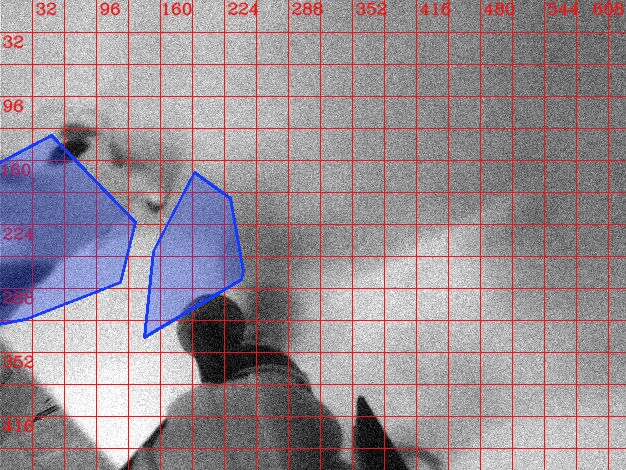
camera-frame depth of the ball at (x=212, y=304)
0.103m.

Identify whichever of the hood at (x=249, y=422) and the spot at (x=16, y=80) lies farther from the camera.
The spot at (x=16, y=80).

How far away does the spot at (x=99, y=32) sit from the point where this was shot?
0.100m.

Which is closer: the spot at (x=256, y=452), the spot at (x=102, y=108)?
The spot at (x=256, y=452).

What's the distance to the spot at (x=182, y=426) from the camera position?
0.074m.

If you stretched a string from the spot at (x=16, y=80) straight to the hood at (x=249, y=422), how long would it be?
0.092m.

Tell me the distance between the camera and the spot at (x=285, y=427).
0.070m.

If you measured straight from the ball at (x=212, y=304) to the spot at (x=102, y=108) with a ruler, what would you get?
0.053m.

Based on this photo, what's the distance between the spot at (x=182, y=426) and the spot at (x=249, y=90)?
0.074m.

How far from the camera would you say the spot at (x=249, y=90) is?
0.107m.

